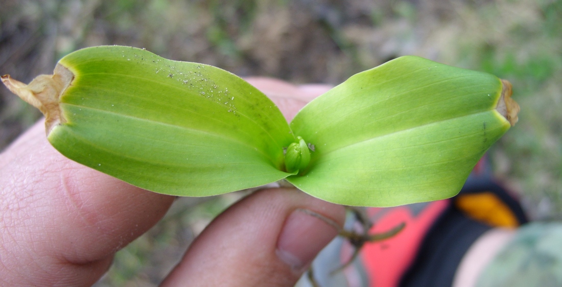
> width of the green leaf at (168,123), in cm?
2.5 cm
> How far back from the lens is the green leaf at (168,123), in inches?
3.5 in
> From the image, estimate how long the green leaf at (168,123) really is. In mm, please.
44 mm
